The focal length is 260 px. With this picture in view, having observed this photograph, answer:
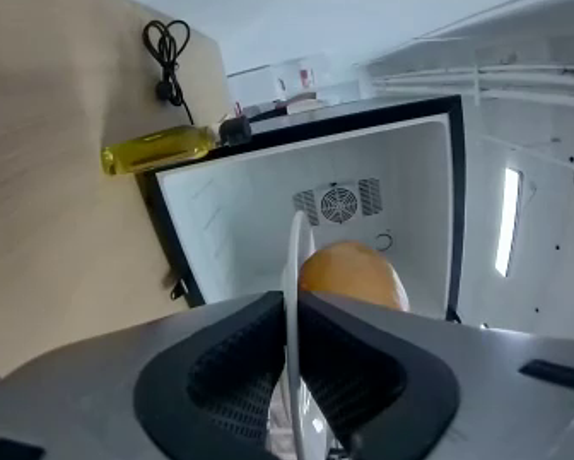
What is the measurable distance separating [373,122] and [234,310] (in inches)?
10.60

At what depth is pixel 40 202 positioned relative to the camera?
0.608 feet

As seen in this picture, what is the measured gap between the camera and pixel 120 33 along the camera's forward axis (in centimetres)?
28.0

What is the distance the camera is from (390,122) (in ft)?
0.91

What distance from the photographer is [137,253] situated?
1.071ft

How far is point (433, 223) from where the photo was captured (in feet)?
1.28

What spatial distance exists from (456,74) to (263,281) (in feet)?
8.20

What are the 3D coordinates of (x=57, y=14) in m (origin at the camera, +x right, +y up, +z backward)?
(-0.271, 0.230, -0.166)

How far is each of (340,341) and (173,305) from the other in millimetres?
372

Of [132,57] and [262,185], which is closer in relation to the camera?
[132,57]

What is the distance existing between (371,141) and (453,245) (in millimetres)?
247

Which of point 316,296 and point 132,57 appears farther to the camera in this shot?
point 132,57

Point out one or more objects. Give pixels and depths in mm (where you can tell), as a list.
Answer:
- yellow bottle [156, 146]: 263 mm
- black cable [166, 52]
- orange food [351, 279]

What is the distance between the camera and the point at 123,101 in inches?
11.96

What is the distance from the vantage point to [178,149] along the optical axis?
0.870 feet

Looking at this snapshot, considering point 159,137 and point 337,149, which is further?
point 337,149

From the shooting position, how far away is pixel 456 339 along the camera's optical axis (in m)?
0.07

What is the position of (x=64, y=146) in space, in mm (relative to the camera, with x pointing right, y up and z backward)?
(-238, 76, -211)
